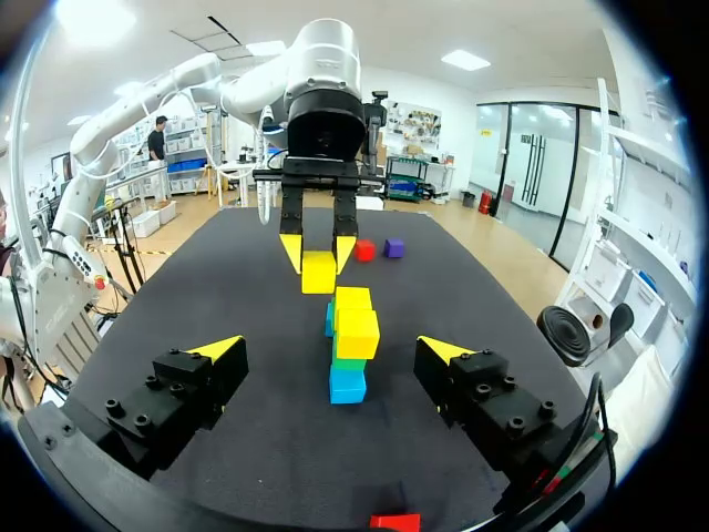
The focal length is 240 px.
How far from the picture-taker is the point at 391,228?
1.979 feet

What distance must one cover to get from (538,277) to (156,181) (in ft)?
19.272

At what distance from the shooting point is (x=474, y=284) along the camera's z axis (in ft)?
1.284

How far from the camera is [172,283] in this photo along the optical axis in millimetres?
329

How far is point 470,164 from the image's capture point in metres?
4.282

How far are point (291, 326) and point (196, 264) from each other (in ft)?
0.818

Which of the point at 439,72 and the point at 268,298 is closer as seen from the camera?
the point at 268,298

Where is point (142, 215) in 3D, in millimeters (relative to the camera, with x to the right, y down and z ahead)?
(-2581, -560, 2223)

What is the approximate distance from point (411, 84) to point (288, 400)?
5053mm

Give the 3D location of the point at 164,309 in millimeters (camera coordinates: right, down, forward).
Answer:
(-260, 77, 271)

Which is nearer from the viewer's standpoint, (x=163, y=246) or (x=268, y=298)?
(x=268, y=298)

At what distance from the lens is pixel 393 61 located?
3037 mm

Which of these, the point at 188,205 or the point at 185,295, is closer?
the point at 185,295

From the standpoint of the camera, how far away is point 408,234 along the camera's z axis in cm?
57.6

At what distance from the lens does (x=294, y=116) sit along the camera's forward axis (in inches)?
6.25

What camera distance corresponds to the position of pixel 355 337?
16.5 cm

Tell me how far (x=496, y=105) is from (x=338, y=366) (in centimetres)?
527.0

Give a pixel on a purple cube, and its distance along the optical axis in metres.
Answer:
(393, 249), 0.454 metres
